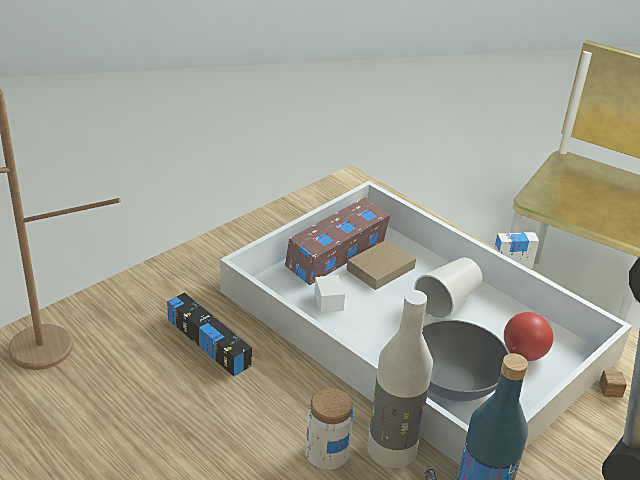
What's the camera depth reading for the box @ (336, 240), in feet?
around 6 ft
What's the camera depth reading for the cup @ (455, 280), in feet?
around 5 ft
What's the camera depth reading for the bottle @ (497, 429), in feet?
around 4 ft
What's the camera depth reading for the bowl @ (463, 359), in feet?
around 5 ft
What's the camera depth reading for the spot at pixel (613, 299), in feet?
around 10 ft
